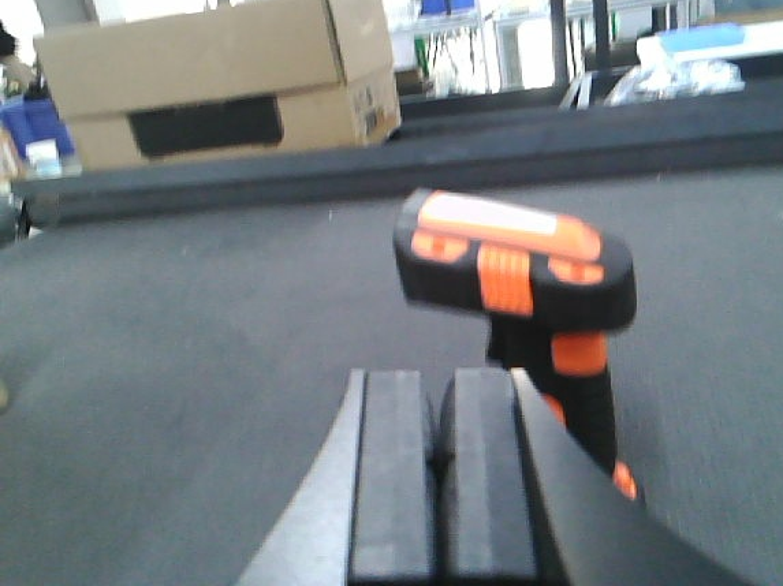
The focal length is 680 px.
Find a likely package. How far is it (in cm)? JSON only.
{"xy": [283, 73], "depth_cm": 97.6}
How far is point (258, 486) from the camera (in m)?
0.438
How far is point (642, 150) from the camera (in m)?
0.860
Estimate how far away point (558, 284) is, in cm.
27.1
